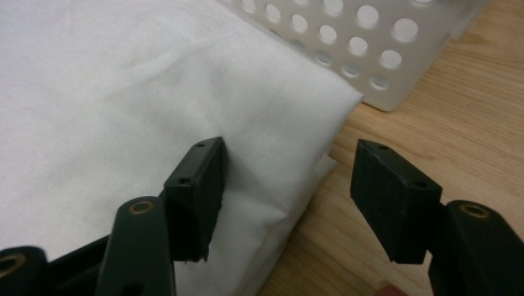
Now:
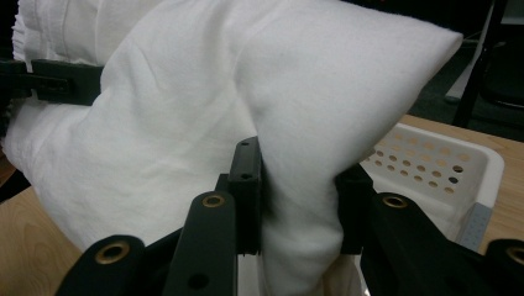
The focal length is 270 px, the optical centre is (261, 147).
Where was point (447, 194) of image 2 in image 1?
out of view
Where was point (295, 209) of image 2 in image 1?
moved
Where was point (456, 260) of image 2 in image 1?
on the gripper
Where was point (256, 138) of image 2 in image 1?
moved
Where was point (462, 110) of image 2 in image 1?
out of view
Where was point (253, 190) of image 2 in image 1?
on the gripper
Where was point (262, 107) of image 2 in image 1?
moved
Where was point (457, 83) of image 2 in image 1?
out of view
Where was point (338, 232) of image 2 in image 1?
moved
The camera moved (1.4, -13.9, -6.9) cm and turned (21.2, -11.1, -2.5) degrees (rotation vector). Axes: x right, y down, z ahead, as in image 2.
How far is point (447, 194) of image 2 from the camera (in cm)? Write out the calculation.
Same point in image 1: out of view, so can't triangulate
Depth ~ 28.0 cm
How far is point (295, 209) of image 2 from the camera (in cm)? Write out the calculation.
Same point in image 1: it moved, so can't triangulate
Depth ~ 8.3 cm
